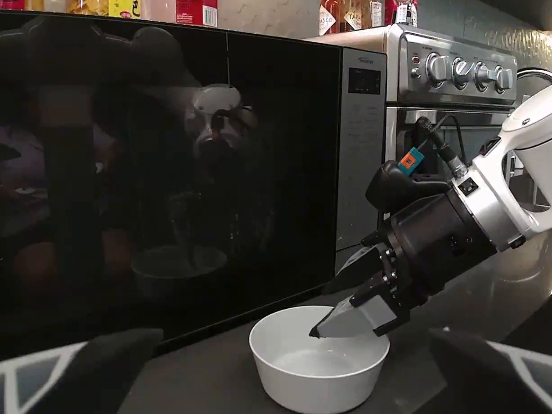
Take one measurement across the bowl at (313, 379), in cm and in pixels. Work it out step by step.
Physical size ≈ 11.6 cm
Edge pixels: (251, 330), (372, 390)
Size in the image = √((372 - 251)² + (390 - 330)²) = 135 px
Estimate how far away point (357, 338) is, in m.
0.40
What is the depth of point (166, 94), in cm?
36.9
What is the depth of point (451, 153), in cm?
35.4
